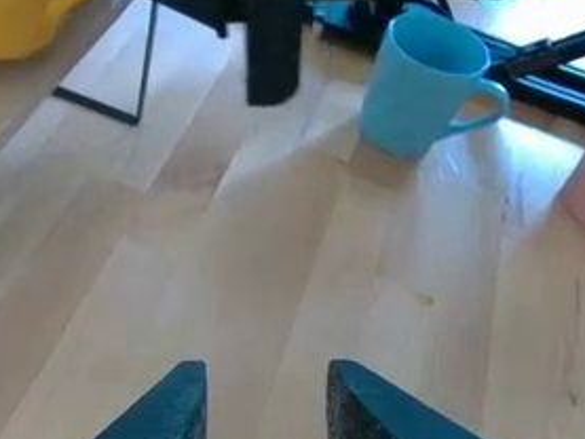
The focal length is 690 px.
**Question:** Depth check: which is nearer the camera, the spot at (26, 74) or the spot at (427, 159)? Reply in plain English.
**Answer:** It's the spot at (26, 74).

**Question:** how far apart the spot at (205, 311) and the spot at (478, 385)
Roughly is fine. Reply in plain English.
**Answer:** ~0.20 m

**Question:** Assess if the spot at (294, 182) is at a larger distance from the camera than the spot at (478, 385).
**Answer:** yes

